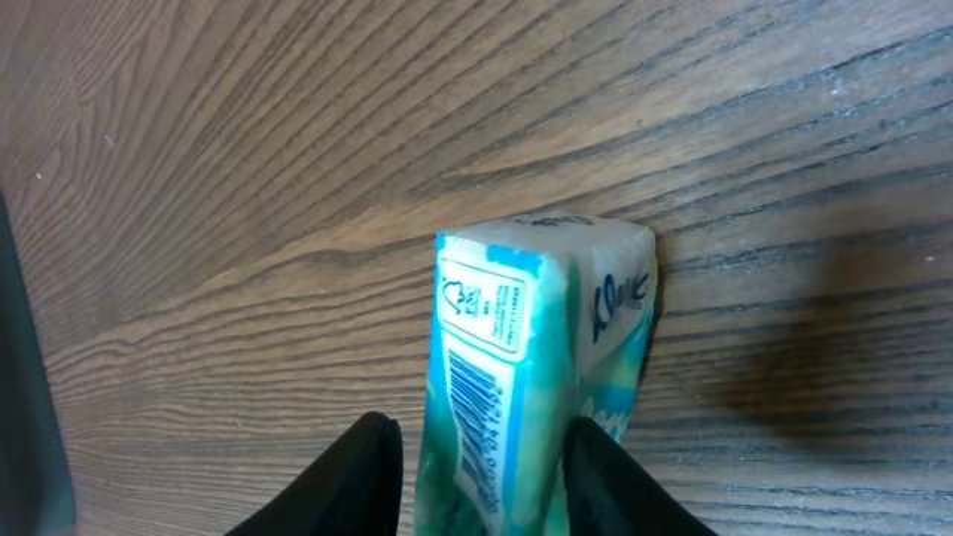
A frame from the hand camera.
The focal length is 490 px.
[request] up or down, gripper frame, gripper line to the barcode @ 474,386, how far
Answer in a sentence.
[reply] It's 22 millimeters up.
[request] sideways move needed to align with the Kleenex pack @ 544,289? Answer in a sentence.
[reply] My estimate is 10 millimeters right.
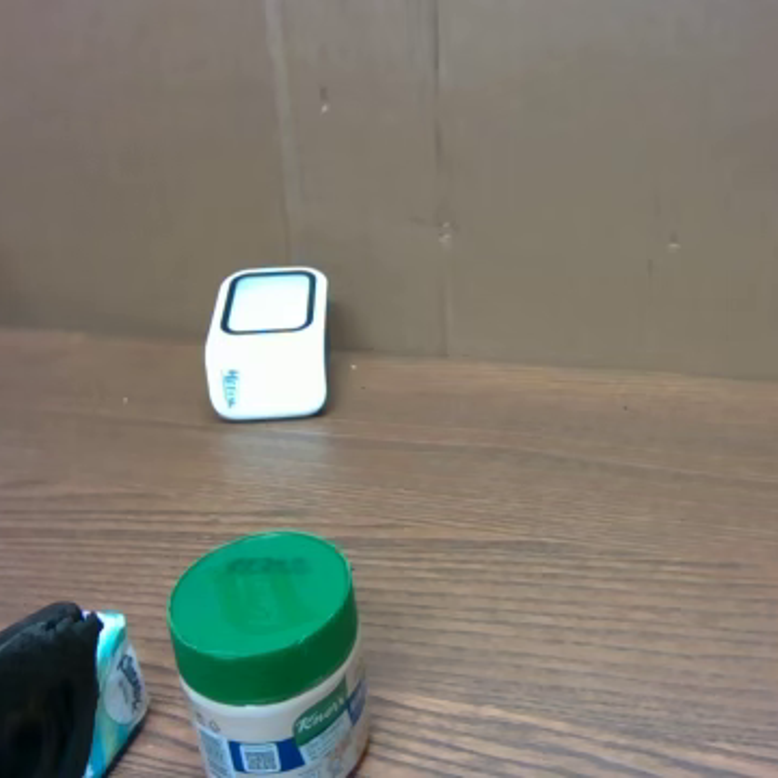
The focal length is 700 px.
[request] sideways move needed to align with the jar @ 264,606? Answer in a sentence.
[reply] My estimate is 72 millimeters left.
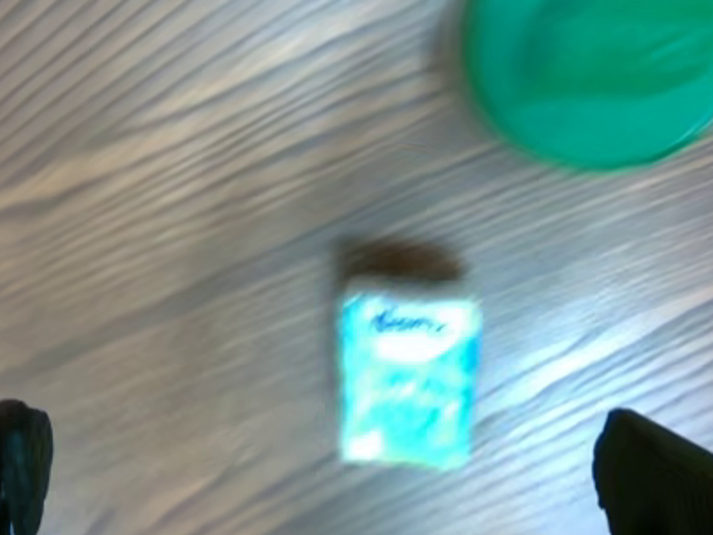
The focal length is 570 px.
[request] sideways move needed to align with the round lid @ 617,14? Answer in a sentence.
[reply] My estimate is 68 millimeters right.
